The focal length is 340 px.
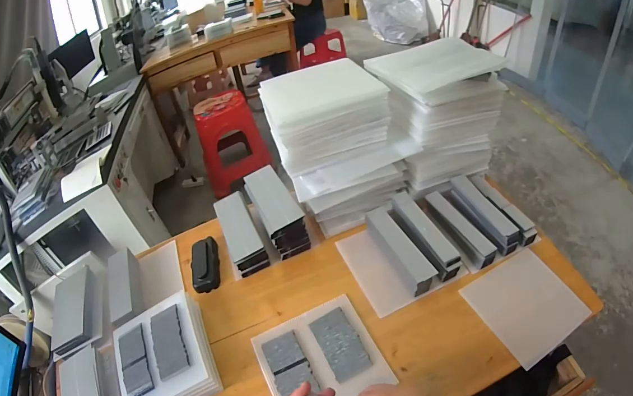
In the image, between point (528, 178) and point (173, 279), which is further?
point (528, 178)

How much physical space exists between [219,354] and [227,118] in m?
1.59

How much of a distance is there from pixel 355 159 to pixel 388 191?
105mm

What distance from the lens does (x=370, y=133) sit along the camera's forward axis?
0.50m

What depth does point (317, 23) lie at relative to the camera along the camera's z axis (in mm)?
2685

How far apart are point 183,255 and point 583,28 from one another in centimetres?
289.3

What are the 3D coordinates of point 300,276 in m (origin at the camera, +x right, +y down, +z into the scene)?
(-0.028, 0.124, 0.544)

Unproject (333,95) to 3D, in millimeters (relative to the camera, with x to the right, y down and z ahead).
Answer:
(18, -140, 457)

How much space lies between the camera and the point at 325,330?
17.95 inches

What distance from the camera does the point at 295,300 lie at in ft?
1.67

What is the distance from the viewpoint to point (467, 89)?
0.47 m

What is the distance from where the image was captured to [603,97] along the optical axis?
1598 mm

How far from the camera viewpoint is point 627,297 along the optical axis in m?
1.03

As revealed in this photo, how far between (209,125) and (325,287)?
1463 mm

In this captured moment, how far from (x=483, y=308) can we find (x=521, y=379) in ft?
0.53

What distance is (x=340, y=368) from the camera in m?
0.41

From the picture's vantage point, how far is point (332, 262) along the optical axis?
0.55 meters

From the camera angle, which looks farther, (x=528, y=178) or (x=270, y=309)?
(x=528, y=178)

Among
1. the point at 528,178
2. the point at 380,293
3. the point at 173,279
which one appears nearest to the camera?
the point at 380,293

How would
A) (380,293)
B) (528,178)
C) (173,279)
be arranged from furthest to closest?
(528,178) → (173,279) → (380,293)

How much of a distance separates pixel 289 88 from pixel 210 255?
0.998 ft

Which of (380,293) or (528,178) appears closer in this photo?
(380,293)

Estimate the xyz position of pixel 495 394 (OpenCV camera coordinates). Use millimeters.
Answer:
(269, 305, 417)
